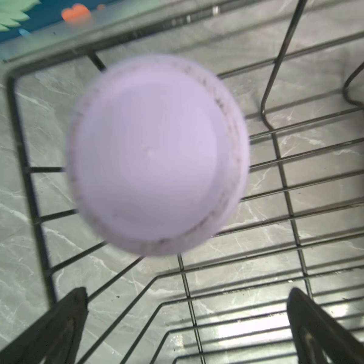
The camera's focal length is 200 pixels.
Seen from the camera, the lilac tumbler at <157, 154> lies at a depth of 62 mm.
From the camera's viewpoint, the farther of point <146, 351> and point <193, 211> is point <146, 351>.
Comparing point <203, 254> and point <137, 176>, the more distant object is point <203, 254>.
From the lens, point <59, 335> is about 76 mm away.
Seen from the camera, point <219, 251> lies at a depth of 211 mm.
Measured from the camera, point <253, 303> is 207 mm away.
